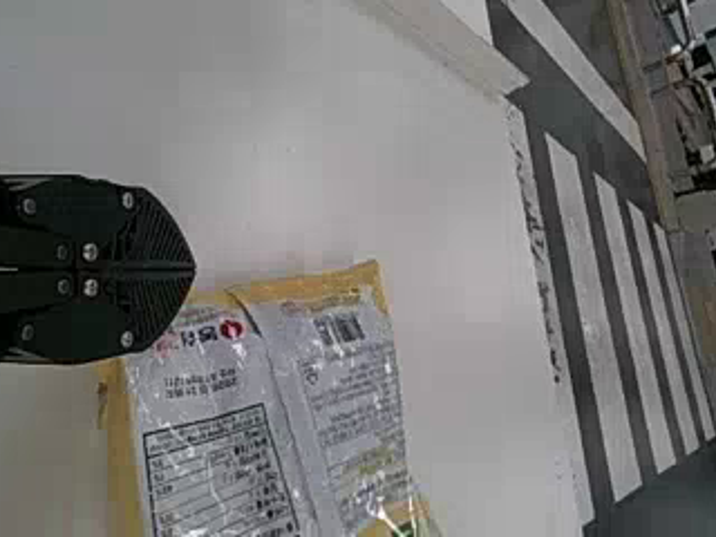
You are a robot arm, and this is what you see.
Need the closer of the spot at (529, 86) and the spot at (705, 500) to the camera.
the spot at (529, 86)

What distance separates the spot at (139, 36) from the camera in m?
0.27 m

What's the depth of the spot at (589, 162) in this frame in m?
3.87 m

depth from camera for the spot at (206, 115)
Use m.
0.29 m

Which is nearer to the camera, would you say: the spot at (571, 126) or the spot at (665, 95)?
the spot at (571, 126)

